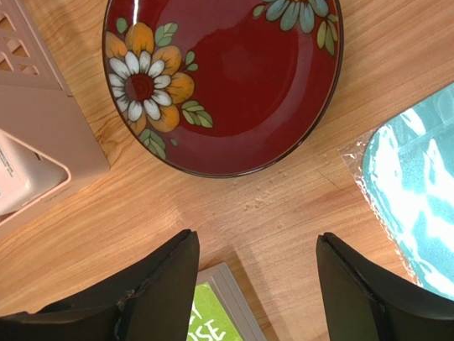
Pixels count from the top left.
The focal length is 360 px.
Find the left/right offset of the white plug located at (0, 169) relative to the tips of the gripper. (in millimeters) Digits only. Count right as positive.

-166

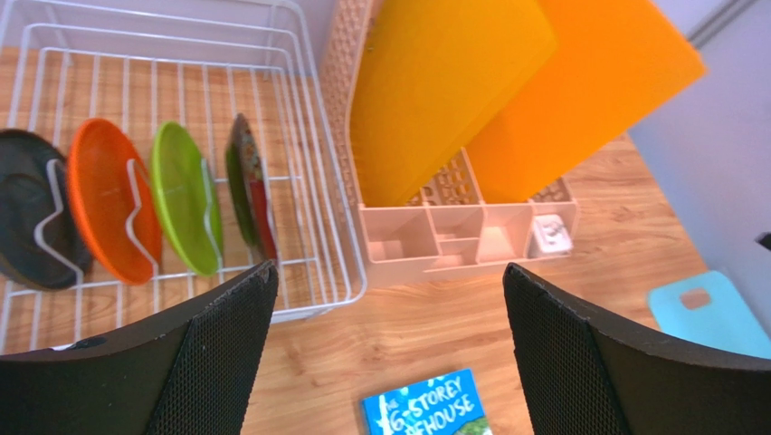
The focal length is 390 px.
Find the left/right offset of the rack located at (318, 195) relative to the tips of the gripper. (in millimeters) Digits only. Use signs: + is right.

-98

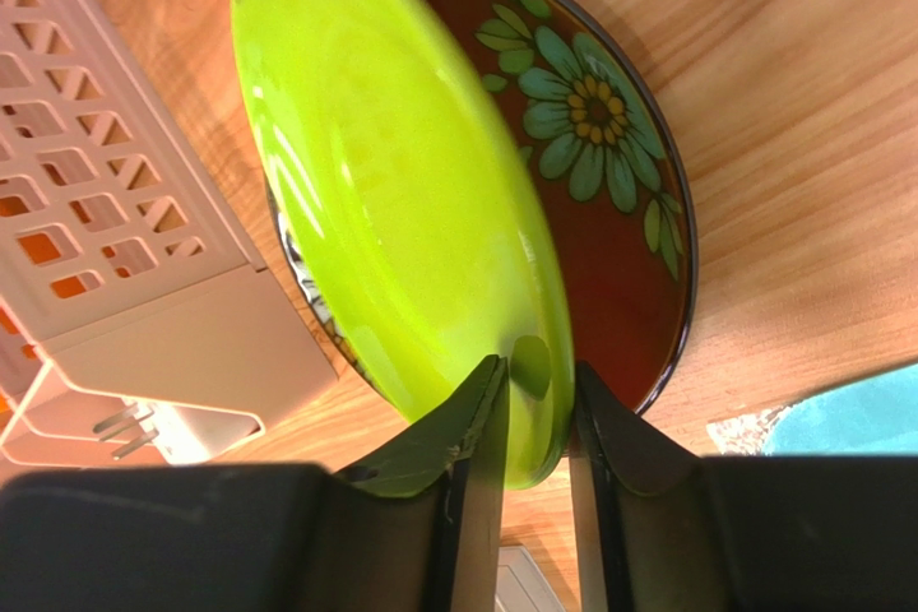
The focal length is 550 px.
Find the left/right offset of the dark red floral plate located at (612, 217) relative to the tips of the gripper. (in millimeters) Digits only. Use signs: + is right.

+20

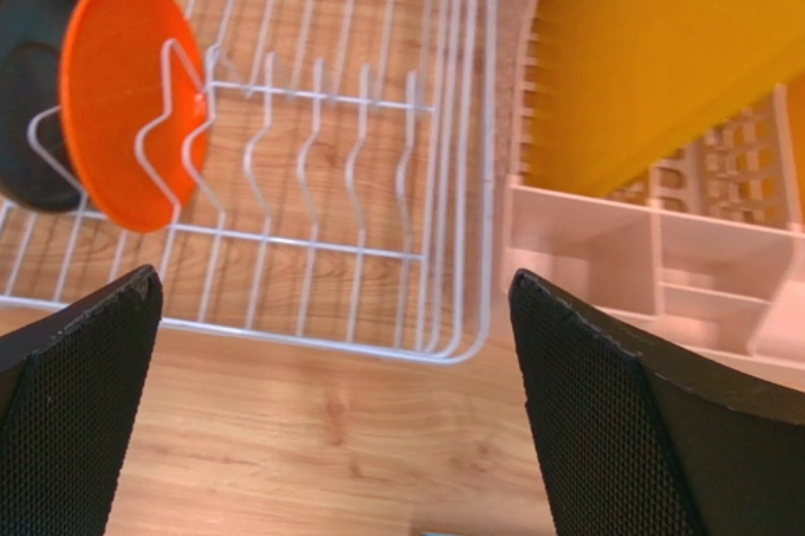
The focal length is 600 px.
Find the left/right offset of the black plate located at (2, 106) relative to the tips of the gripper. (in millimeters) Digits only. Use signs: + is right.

-190

